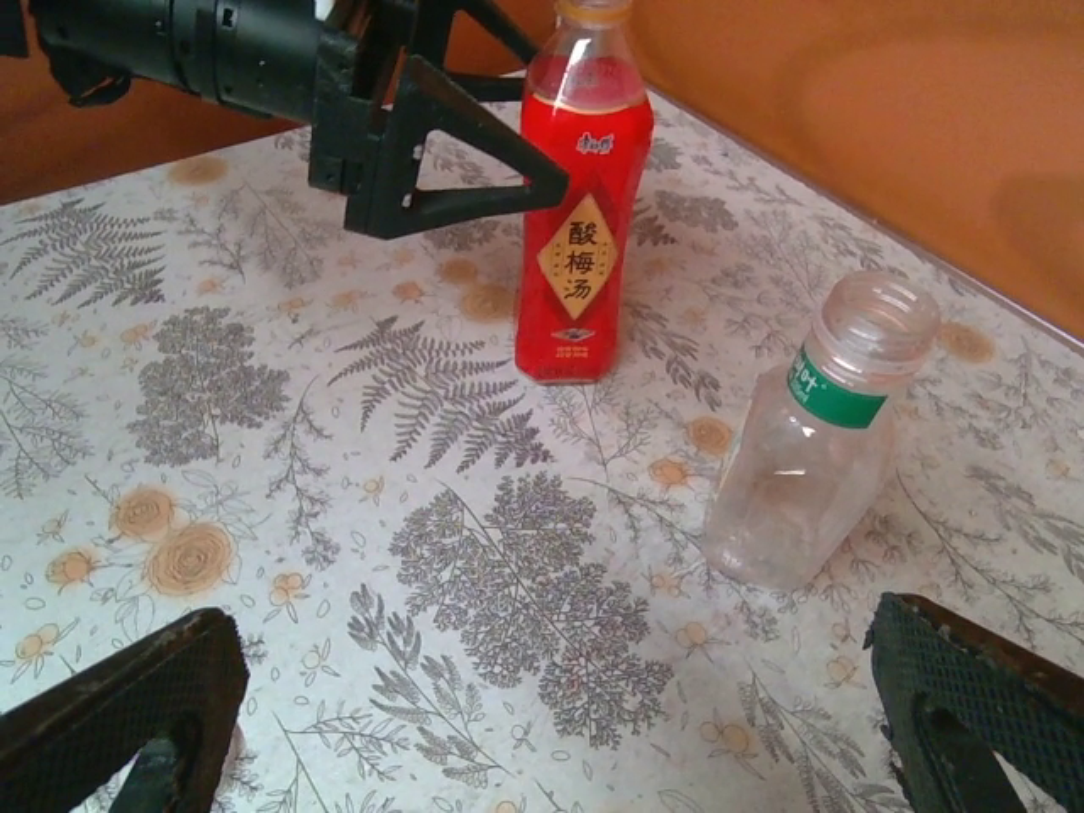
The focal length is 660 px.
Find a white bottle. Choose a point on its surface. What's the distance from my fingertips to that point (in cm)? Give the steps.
Where the fingertips would meet: pixel (558, 633), depth ≈ 9.6 cm
White bottle: pixel (807, 464), depth ≈ 26.2 cm
Forward = object depth - fingertip depth = 26.2 - 9.6 = 16.6 cm
Right of the fingertips ≈ 10.2 cm
Down from the fingertips ≈ -1.1 cm
Distance = √(forward² + right² + down²) = √(16.6² + 10.2² + (-1.1)²) = 19.5 cm
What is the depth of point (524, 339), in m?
0.387
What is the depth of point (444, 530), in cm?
33.9
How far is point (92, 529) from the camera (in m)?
0.330
